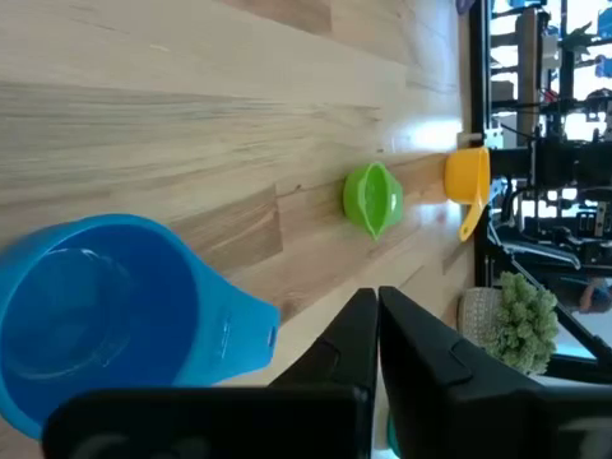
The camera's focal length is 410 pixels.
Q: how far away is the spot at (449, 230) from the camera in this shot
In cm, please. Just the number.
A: 57.8
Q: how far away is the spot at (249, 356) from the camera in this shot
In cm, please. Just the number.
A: 18.1
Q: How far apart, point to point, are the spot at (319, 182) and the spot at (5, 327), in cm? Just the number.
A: 18.8
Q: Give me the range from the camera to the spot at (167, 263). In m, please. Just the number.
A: 0.150
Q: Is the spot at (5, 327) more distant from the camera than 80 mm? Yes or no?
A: yes
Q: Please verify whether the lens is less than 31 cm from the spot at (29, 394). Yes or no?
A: yes
